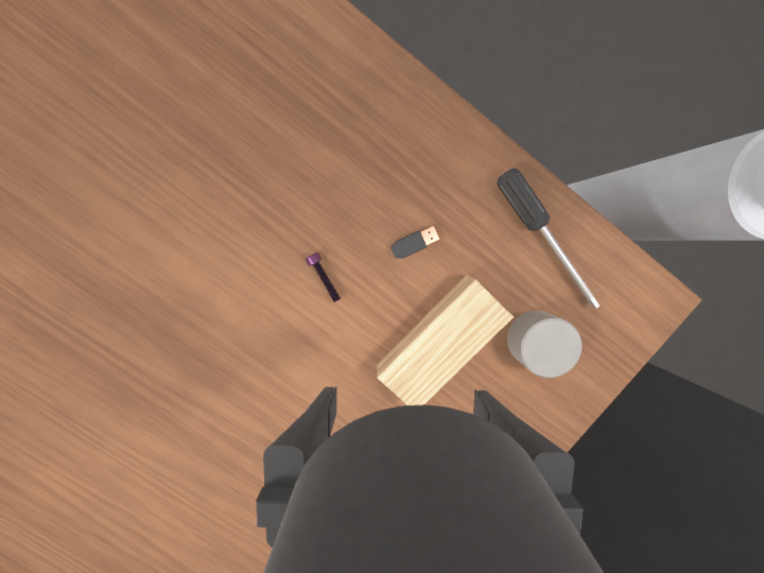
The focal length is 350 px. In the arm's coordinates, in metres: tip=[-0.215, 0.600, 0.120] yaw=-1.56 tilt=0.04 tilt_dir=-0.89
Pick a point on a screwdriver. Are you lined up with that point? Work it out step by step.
Screwdriver: pixel (537, 221)
Spot straight below the gripper: (391, 323)
Gap right in the image ≈ 0.113 m
Gap up in the image ≈ 0.088 m
Image right, in the arm's axes = (cos(yaw), sin(yaw)) = (cos(-1.56), sin(-1.56)) = (0.011, -1.000)
Image up, in the arm's axes = (-sin(yaw), cos(yaw)) = (1.000, 0.011)
Move = gap right · image right + gap up · image up = 0.113 · (0.011, -1.000) + 0.088 · (1.000, 0.011) = (0.089, -0.112) m
Goal = tip + move = (-0.215, 0.600) + (0.089, -0.112) = (-0.126, 0.488) m
Length of the move = √(0.089² + (-0.112)²) = 0.143 m
Lined up (within 0.02 m)? 0.143 ≥ 0.02, so no
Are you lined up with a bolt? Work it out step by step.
Bolt: pixel (323, 276)
Spot straight below the gripper: (391, 323)
Gap right in the image ≈ -0.058 m
Gap up in the image ≈ 0.041 m
Image right, in the arm's axes = (cos(yaw), sin(yaw)) = (cos(-1.56), sin(-1.56)) = (0.011, -1.000)
Image up, in the arm's axes = (-sin(yaw), cos(yaw)) = (1.000, 0.011)
Move = gap right · image right + gap up · image up = -0.058 · (0.011, -1.000) + 0.041 · (1.000, 0.011) = (0.040, 0.058) m
Goal = tip + move = (-0.215, 0.600) + (0.040, 0.058) = (-0.175, 0.658) m
Length of the move = √(0.040² + 0.058²) = 0.070 m
Lined up (within 0.02 m)? 0.070 ≥ 0.02, so no
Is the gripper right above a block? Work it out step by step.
Block: pixel (443, 342)
Spot straight below the gripper: (391, 323)
Gap right in the image ≈ 0.040 m
Gap up in the image ≈ -0.007 m
Image right, in the arm's axes = (cos(yaw), sin(yaw)) = (cos(-1.56), sin(-1.56)) = (0.011, -1.000)
Image up, in the arm's axes = (-sin(yaw), cos(yaw)) = (1.000, 0.011)
Move = gap right · image right + gap up · image up = 0.040 · (0.011, -1.000) + (-0.007) · (1.000, 0.011) = (-0.007, -0.040) m
Goal = tip + move = (-0.215, 0.600) + (-0.007, -0.040) = (-0.222, 0.560) m
Length of the move = √((-0.007)² + (-0.040)²) = 0.041 m
Lined up (within 0.02 m)? 0.041 ≥ 0.02, so no
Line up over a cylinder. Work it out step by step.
Cylinder: pixel (544, 343)
Spot straight below the gripper: (391, 323)
Gap right in the image ≈ 0.120 m
Gap up in the image ≈ -0.007 m
Image right, in the arm's axes = (cos(yaw), sin(yaw)) = (cos(-1.56), sin(-1.56)) = (0.011, -1.000)
Image up, in the arm's axes = (-sin(yaw), cos(yaw)) = (1.000, 0.011)
Move = gap right · image right + gap up · image up = 0.120 · (0.011, -1.000) + (-0.007) · (1.000, 0.011) = (-0.006, -0.120) m
Goal = tip + move = (-0.215, 0.600) + (-0.006, -0.120) = (-0.221, 0.480) m
Length of the move = √((-0.006)² + (-0.120)²) = 0.120 m
Lined up before moving (within 0.02 m)? 0.120 ≥ 0.02, so no
